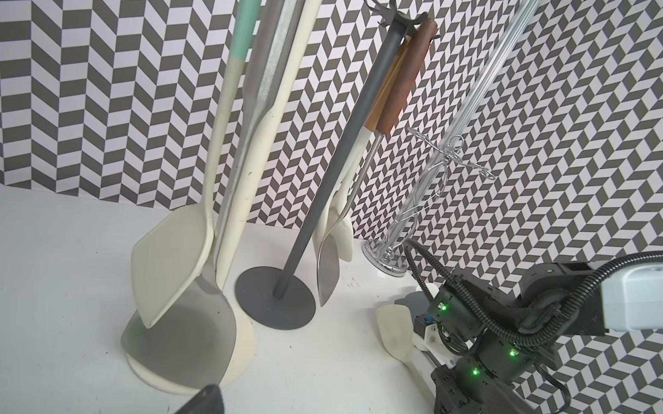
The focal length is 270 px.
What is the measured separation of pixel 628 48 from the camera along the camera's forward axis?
1.895 feet

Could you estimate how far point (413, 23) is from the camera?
1.026 ft

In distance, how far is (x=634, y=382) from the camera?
465mm

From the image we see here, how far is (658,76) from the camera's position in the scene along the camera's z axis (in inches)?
21.00

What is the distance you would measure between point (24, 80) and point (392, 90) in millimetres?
458

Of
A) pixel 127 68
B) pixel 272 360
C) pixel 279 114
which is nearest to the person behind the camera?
pixel 279 114

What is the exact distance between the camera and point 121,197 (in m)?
0.49

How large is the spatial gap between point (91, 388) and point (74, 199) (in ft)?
1.01

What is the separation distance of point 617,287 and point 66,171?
2.317ft

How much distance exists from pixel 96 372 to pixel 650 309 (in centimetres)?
52.4

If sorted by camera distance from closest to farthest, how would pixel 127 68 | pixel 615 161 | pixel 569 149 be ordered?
pixel 127 68 → pixel 615 161 → pixel 569 149

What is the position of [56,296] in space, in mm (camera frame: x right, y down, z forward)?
(-304, 94, 303)

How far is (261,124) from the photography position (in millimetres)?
209

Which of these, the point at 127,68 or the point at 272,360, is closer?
the point at 272,360

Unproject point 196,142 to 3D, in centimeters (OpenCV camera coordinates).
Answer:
(-23.8, -10.3, 50.5)

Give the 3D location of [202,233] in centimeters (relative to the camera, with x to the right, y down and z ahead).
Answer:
(-10.8, 2.3, 23.2)

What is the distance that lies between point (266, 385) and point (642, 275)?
40.4 cm

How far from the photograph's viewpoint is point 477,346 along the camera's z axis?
319 millimetres

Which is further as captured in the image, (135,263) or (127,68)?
(127,68)

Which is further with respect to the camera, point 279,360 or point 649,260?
point 279,360

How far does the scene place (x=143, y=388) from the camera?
261 mm

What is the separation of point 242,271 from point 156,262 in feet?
0.78

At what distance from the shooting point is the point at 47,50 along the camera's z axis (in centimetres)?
37.2
